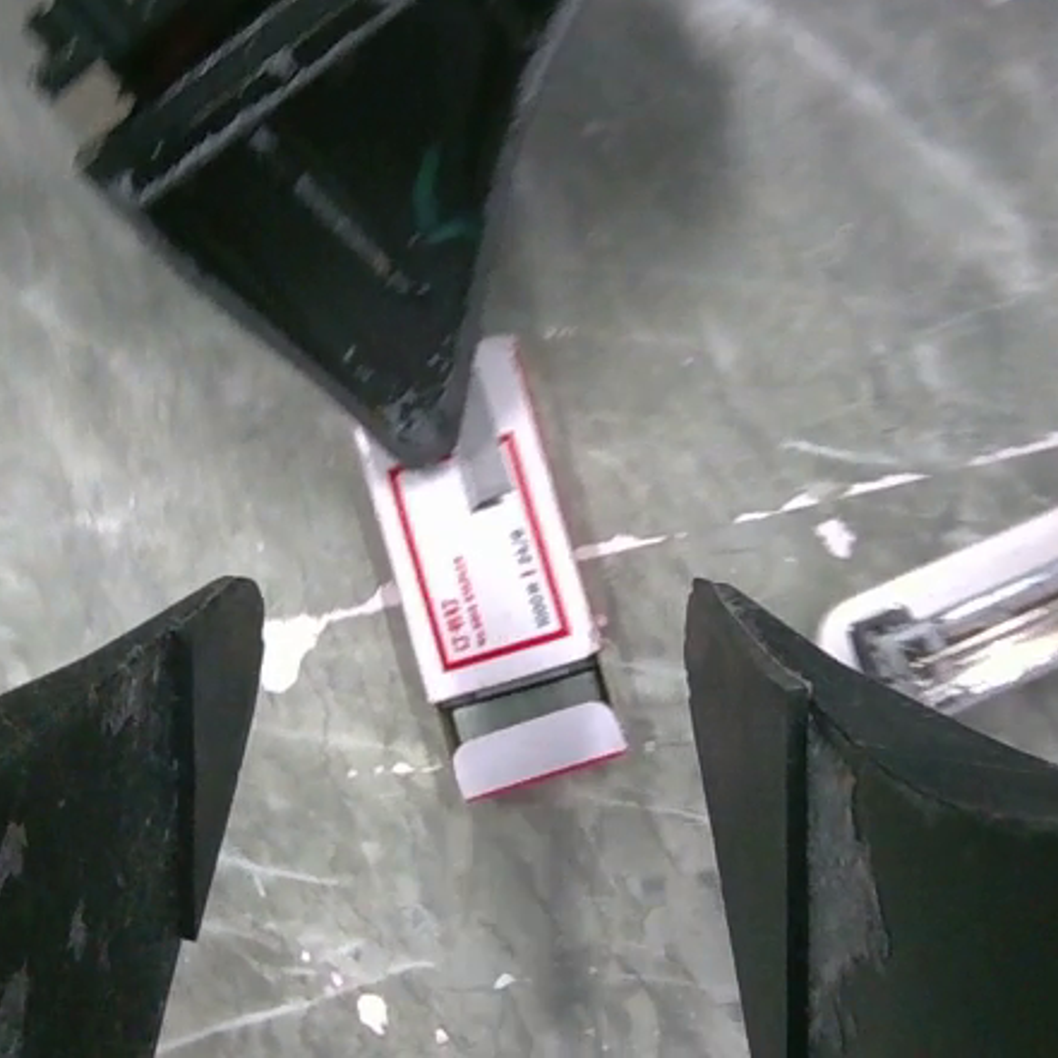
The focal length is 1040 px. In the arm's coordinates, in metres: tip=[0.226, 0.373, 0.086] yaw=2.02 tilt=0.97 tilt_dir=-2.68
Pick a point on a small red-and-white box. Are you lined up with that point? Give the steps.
Small red-and-white box: pixel (502, 627)
Spot straight below the gripper: (492, 601)
Error right in the image ≈ 0.003 m
Error up in the image ≈ -0.006 m
Image right, in the arm's axes = (cos(yaw), sin(yaw)) = (cos(2.02), sin(2.02)) = (-0.434, 0.901)
Image up, in the arm's axes = (-sin(yaw), cos(yaw)) = (-0.901, -0.434)
Move = error right * image right + error up * image up = 0.003 * (-0.434, 0.901) + (-0.006) * (-0.901, -0.434) = (0.004, 0.005) m
Target = tip + move = (0.226, 0.373) + (0.004, 0.005) = (0.230, 0.378) m
Distance to move = sqrt(0.004^2 + 0.005^2) = 0.006 m
Lined up (within 0.02 m)? 0.006 < 0.02, so yes
